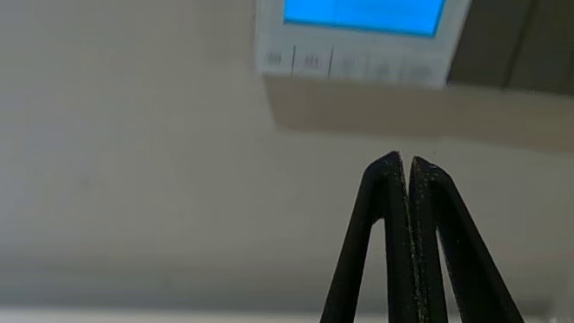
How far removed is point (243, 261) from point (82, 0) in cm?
18.7

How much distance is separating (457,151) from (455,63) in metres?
0.067

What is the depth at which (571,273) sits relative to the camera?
1.242 ft

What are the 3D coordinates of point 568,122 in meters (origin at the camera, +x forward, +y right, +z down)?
(0.296, 0.156, -0.022)

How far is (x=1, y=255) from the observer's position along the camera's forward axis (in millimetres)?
377

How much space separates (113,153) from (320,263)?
148 millimetres

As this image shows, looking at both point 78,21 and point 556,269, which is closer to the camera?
point 78,21

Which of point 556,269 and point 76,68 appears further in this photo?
point 556,269

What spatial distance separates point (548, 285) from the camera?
0.388 metres

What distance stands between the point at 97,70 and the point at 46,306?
202 mm

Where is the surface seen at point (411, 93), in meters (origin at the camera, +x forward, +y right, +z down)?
(0.288, 0.065, -0.035)

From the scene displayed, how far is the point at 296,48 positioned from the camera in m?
0.257

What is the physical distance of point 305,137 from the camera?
12.18 inches

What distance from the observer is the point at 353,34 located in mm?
251

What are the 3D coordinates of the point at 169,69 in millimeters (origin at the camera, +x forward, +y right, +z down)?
(286, -56, -44)

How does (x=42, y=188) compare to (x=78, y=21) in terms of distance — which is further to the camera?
(x=42, y=188)

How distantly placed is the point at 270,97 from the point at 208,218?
98 mm

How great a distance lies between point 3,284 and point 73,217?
0.087 m

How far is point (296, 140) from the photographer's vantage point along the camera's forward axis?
31.2 cm

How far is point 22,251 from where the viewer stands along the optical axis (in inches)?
14.76

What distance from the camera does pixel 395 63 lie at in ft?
0.848

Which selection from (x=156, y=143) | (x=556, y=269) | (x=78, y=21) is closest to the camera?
(x=78, y=21)

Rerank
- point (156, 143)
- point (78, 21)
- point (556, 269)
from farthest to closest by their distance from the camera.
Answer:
point (556, 269), point (156, 143), point (78, 21)
